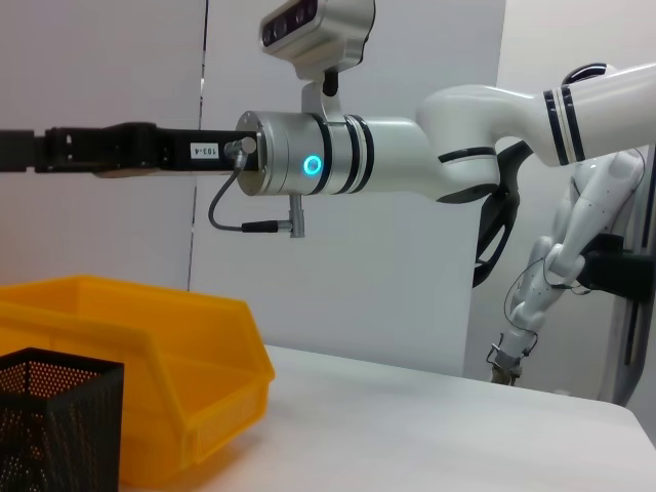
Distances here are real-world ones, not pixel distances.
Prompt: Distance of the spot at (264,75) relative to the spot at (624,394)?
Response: 1.557 m

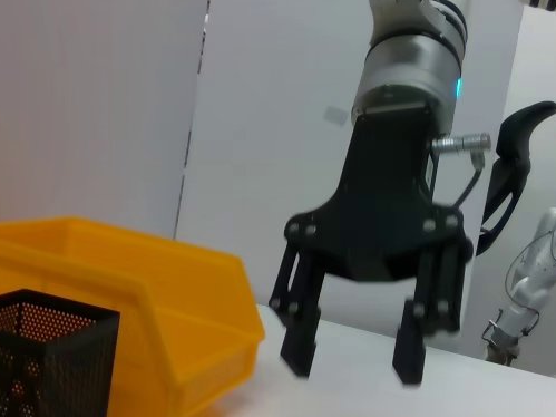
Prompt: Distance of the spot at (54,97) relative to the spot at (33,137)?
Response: 0.044 m

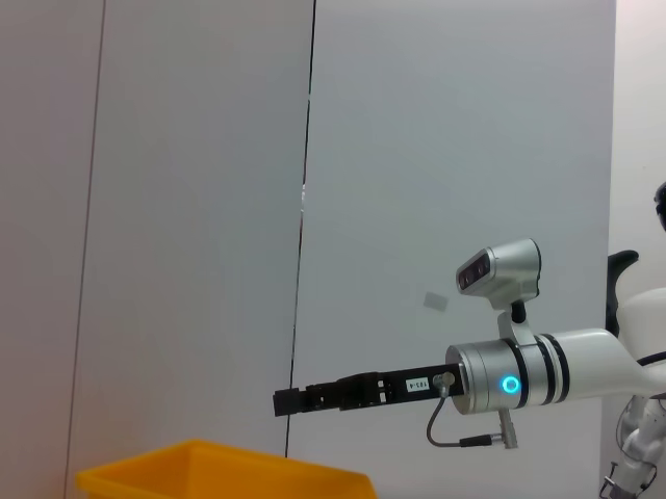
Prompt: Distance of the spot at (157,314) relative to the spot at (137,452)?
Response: 0.129 m

